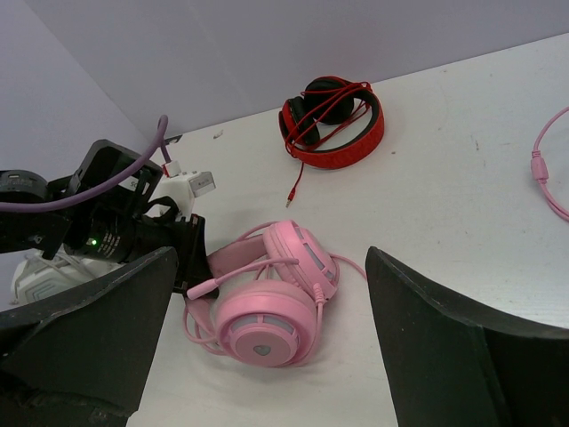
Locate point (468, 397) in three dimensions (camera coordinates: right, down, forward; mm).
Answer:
(37, 36, 69)

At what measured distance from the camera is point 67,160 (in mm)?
825

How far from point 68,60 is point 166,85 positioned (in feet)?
0.817

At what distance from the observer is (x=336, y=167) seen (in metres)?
0.553

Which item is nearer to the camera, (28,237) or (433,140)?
(28,237)

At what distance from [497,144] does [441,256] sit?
0.181 metres

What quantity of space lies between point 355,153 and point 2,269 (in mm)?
737

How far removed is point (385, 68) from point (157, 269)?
0.644 metres

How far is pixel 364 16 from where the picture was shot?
589 millimetres

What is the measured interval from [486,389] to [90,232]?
13.93 inches

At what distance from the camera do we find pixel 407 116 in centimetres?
56.2

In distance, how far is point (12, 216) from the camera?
0.949ft

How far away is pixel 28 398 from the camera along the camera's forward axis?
0.067 metres

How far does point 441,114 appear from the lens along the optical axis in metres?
0.527

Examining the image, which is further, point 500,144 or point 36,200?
point 500,144

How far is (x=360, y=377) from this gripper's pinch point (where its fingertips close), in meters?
0.246

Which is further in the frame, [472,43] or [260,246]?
[472,43]

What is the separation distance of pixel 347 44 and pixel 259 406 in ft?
1.973

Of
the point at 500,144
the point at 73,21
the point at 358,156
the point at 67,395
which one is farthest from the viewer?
the point at 73,21

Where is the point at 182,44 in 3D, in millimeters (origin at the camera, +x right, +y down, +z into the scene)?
(-218, -371, 738)

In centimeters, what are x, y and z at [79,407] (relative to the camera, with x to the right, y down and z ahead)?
(-4.9, 4.5, 8.2)

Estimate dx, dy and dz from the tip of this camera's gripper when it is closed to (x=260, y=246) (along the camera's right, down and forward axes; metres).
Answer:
(-0.026, 0.019, 0.301)

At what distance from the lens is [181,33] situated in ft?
2.355

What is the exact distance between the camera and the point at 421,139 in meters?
0.512

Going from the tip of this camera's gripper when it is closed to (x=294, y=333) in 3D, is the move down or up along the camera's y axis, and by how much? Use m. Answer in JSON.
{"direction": "down", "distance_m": 0.091}

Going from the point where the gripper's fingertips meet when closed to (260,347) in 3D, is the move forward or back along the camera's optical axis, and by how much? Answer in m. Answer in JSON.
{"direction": "forward", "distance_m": 0.187}

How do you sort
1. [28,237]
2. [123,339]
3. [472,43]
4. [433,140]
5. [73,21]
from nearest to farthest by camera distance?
[123,339]
[28,237]
[433,140]
[472,43]
[73,21]
